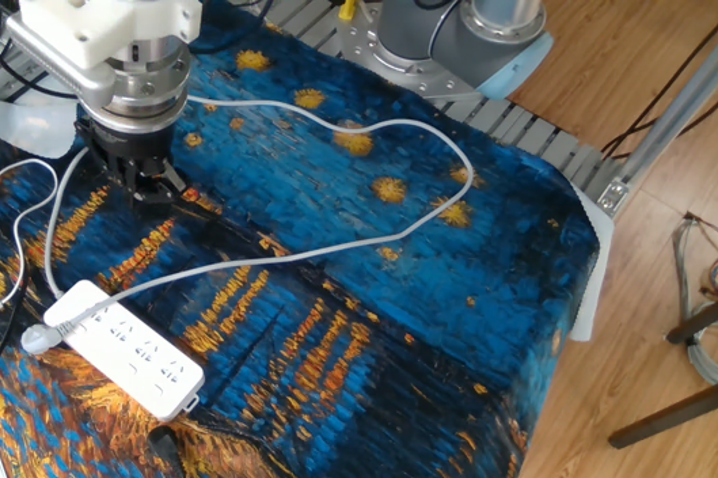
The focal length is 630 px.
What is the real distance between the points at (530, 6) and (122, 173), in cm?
54.5
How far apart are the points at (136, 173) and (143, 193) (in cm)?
3.5
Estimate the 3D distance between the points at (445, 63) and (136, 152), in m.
0.568
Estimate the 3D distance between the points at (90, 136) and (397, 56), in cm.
57.2
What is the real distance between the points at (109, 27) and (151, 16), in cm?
3.0
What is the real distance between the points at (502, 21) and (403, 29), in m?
0.175
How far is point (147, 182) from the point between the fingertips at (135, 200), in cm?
5.5
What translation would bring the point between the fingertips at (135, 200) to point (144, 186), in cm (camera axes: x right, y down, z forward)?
2.2, -1.0, -5.1
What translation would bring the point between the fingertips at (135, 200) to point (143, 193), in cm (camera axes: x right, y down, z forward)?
2.1, -0.3, -5.4
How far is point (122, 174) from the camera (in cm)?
61.5
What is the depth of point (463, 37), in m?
0.869
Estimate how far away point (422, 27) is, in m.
0.918
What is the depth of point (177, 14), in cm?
42.9
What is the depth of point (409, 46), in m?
0.971
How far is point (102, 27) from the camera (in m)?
0.419
